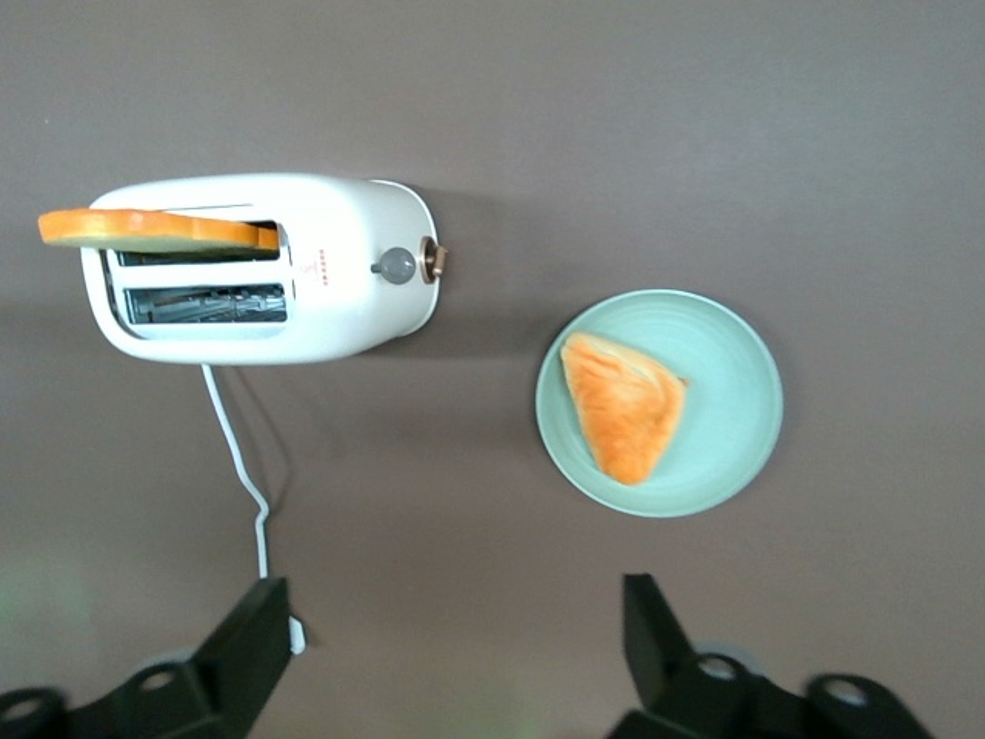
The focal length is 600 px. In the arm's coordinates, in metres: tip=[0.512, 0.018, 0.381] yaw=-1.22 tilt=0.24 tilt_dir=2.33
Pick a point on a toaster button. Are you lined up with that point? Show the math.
Toaster button: pixel (396, 264)
Going straight down, the gripper lands at: (582, 341)
Error right in the picture ≈ -0.112 m
Error up in the picture ≈ 0.070 m
Picture right, in the arm's axes = (cos(yaw), sin(yaw)) = (cos(-1.22), sin(-1.22)) = (0.344, -0.939)
Picture up, in the arm's axes = (-sin(yaw), cos(yaw)) = (0.939, 0.344)
Move = error right · picture right + error up · picture up = -0.112 · (0.344, -0.939) + 0.070 · (0.939, 0.344) = (0.027, 0.129) m
Goal = tip + move = (0.512, 0.018) + (0.027, 0.129) = (0.539, 0.147) m
Length of the move = √(0.027² + 0.129²) = 0.132 m
Lined up (within 0.02 m)? 0.132 ≥ 0.02, so no
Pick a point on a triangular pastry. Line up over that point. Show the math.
Triangular pastry: pixel (624, 407)
Going straight down, the gripper lands at: (582, 341)
Error right in the picture ≈ 0.035 m
Error up in the picture ≈ -0.050 m
Picture right, in the arm's axes = (cos(yaw), sin(yaw)) = (cos(-1.22), sin(-1.22)) = (0.344, -0.939)
Picture up, in the arm's axes = (-sin(yaw), cos(yaw)) = (0.939, 0.344)
Move = error right · picture right + error up · picture up = 0.035 · (0.344, -0.939) + (-0.050) · (0.939, 0.344) = (-0.035, -0.050) m
Goal = tip + move = (0.512, 0.018) + (-0.035, -0.050) = (0.477, -0.032) m
Length of the move = √((-0.035)² + (-0.050)²) = 0.061 m
Lined up before the move (within 0.02 m)? 0.061 ≥ 0.02, so no
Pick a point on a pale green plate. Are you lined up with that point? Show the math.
Pale green plate: pixel (741, 445)
Going straight down, the gripper lands at: (582, 341)
Error right in the picture ≈ 0.133 m
Error up in the picture ≈ -0.091 m
Picture right, in the arm's axes = (cos(yaw), sin(yaw)) = (cos(-1.22), sin(-1.22)) = (0.344, -0.939)
Picture up, in the arm's axes = (-sin(yaw), cos(yaw)) = (0.939, 0.344)
Move = error right · picture right + error up · picture up = 0.133 · (0.344, -0.939) + (-0.091) · (0.939, 0.344) = (-0.040, -0.156) m
Goal = tip + move = (0.512, 0.018) + (-0.040, -0.156) = (0.472, -0.138) m
Length of the move = √((-0.040)² + (-0.156)²) = 0.161 m
Lined up (within 0.02 m)? 0.161 ≥ 0.02, so no
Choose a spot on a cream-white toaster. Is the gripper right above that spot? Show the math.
Cream-white toaster: pixel (342, 316)
Going straight down, the gripper lands at: (582, 341)
Error right in the picture ≈ -0.146 m
Error up in the picture ≈ 0.037 m
Picture right, in the arm's axes = (cos(yaw), sin(yaw)) = (cos(-1.22), sin(-1.22)) = (0.344, -0.939)
Picture up, in the arm's axes = (-sin(yaw), cos(yaw)) = (0.939, 0.344)
Move = error right · picture right + error up · picture up = -0.146 · (0.344, -0.939) + 0.037 · (0.939, 0.344) = (-0.015, 0.150) m
Goal = tip + move = (0.512, 0.018) + (-0.015, 0.150) = (0.497, 0.168) m
Length of the move = √((-0.015)² + 0.150²) = 0.151 m
Lined up (within 0.02 m)? 0.151 ≥ 0.02, so no
